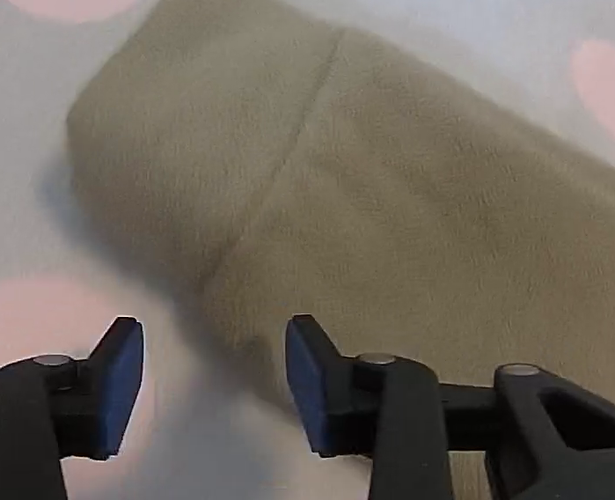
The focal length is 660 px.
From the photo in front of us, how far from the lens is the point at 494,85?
0.907 feet

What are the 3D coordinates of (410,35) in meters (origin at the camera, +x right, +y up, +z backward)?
(0.047, 0.093, -0.276)

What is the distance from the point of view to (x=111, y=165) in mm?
195

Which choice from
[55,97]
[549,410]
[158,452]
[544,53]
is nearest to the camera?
[549,410]

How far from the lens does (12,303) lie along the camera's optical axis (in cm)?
18.6

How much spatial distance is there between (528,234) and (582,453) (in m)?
0.151

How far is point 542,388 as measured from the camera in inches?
3.74

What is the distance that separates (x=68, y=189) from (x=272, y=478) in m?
0.113

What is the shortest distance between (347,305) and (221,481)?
6.3 centimetres

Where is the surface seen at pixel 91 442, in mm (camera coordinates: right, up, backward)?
(-32, -30, -94)

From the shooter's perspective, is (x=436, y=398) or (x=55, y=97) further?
(x=55, y=97)

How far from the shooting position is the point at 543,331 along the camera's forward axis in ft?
0.668

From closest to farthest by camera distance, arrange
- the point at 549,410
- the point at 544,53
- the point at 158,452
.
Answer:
the point at 549,410
the point at 158,452
the point at 544,53

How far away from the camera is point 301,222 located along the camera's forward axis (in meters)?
0.196

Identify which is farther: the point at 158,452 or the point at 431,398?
the point at 158,452

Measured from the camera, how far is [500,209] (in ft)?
0.708

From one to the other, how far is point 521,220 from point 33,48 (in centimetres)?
18.9

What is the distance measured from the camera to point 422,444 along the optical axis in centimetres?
8.2

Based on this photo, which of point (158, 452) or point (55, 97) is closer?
point (158, 452)

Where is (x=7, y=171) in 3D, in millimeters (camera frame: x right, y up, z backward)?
(-100, 25, -203)

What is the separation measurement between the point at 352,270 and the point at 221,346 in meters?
0.045

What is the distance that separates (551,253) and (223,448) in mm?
125

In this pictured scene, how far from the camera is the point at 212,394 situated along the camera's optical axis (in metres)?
0.190
